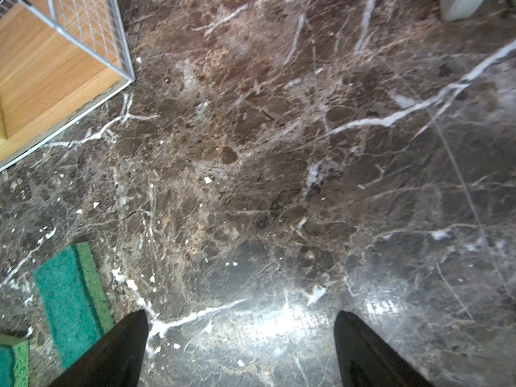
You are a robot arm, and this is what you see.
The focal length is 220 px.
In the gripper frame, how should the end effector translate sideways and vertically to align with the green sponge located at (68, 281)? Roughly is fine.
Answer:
Left by 19 cm and down by 10 cm
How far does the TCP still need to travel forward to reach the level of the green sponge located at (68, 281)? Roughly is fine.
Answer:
12 cm
